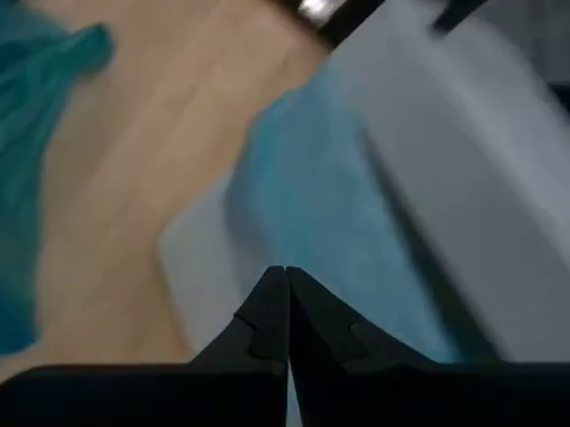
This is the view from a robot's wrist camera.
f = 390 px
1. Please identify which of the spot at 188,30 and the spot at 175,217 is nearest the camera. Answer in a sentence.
When the spot at 188,30 and the spot at 175,217 are compared by distance to the camera, the closer is the spot at 175,217.
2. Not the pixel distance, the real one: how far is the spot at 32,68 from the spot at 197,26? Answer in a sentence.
The real-world distance between the spot at 32,68 and the spot at 197,26 is approximately 26.1 cm.
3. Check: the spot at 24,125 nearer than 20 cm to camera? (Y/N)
N.
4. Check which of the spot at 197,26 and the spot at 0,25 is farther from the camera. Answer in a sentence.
When the spot at 197,26 and the spot at 0,25 are compared by camera distance, the farther is the spot at 197,26.
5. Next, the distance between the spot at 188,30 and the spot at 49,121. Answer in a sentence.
Measured in 3D, the distance from the spot at 188,30 to the spot at 49,121 is 25.8 cm.
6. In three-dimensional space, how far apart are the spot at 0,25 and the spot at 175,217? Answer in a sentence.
The distance separating the spot at 0,25 and the spot at 175,217 is roughly 24.2 cm.
